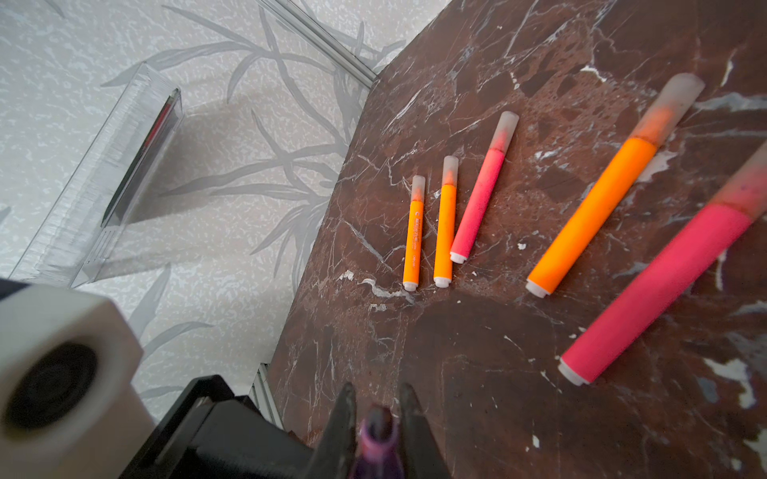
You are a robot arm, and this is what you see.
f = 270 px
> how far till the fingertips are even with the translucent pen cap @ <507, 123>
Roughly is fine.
8 inches.
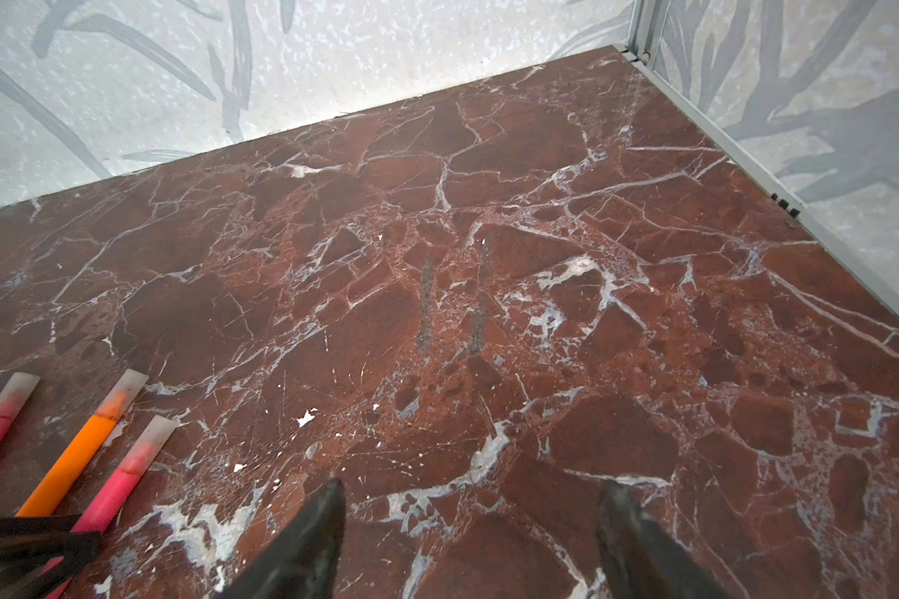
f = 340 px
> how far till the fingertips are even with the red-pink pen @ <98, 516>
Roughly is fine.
3 inches.
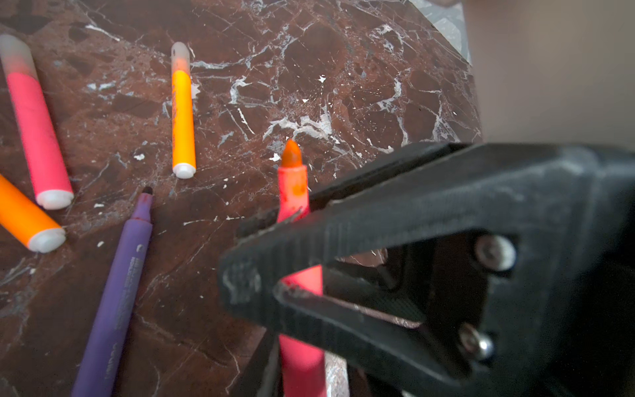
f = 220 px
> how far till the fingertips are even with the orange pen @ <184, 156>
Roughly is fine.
4 inches.
